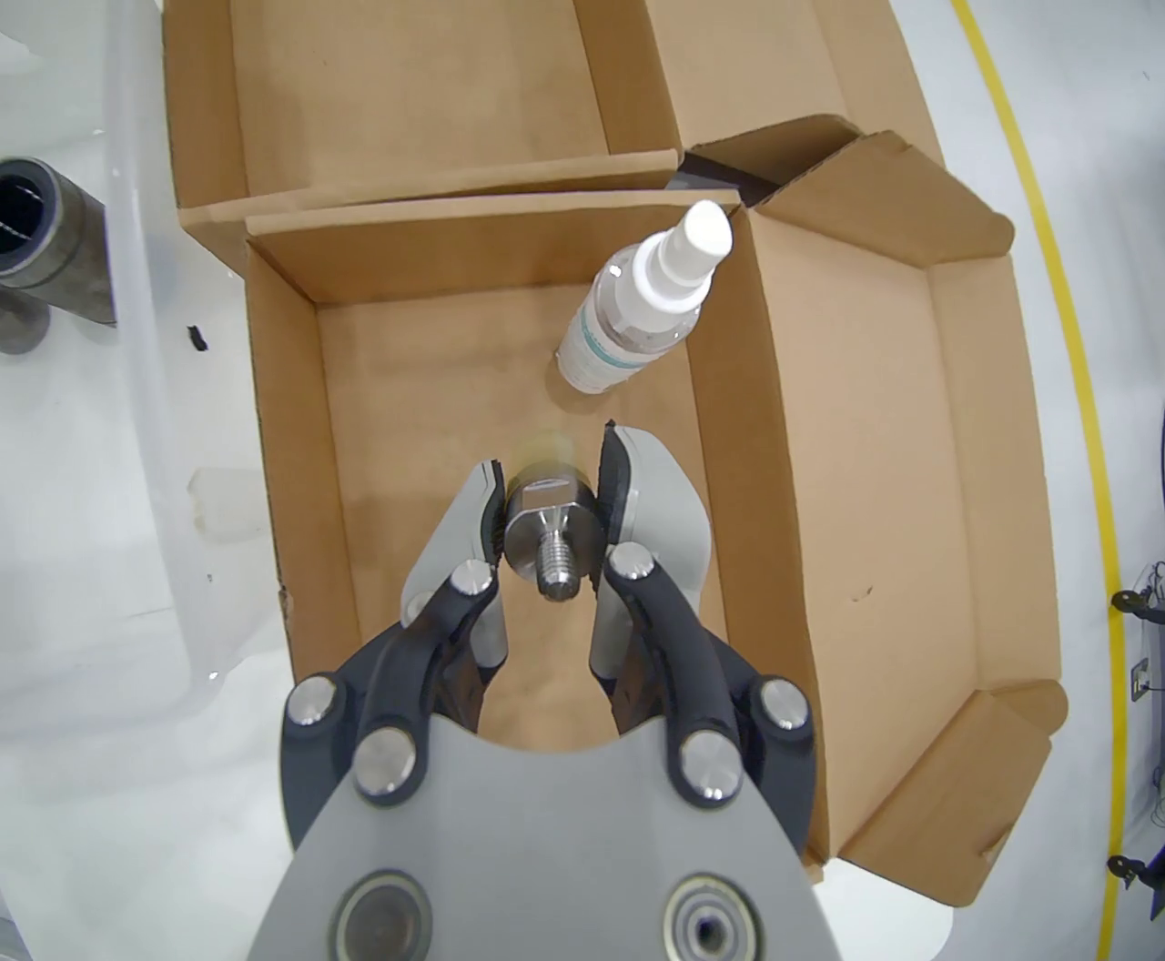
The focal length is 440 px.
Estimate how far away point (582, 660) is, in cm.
24.2
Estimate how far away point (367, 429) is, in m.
0.226
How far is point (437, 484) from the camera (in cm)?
23.1
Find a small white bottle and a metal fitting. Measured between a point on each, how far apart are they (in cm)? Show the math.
Small white bottle: at (644, 298), depth ≈ 13.3 cm
Metal fitting: at (556, 545), depth ≈ 10.3 cm
Difference in the image plane ≈ 7.5 cm
Depth difference = 13.3 − 10.3 = 3.0 cm
Distance = √(difference in the image plane² + depth difference²) = √(7.5² + 3.0²) = 8.1 cm
